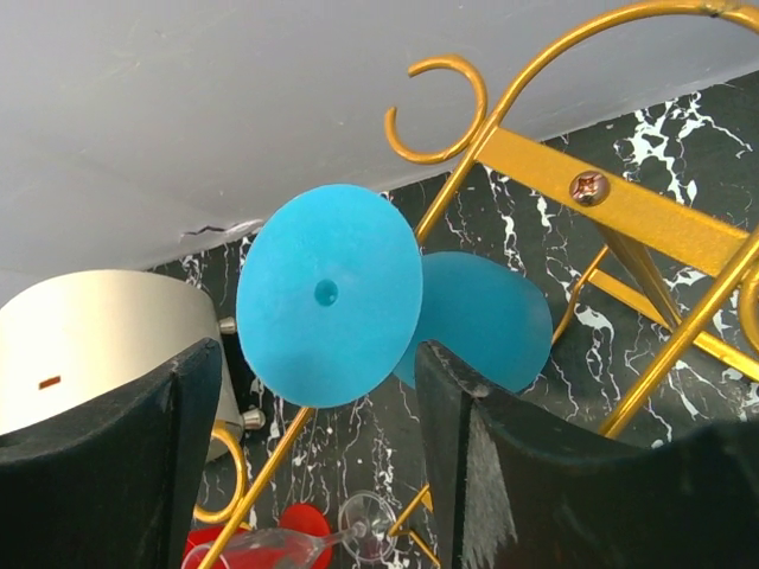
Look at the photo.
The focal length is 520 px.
### Which side of the rack rail at (x=657, y=219) is its far side from the gripper, left or right, as the camera sees it? Return JSON.
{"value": "right"}

### Does moving the rack rail at (x=657, y=219) to the image centre require decreasing its x-coordinate? Return JSON.
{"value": "yes"}

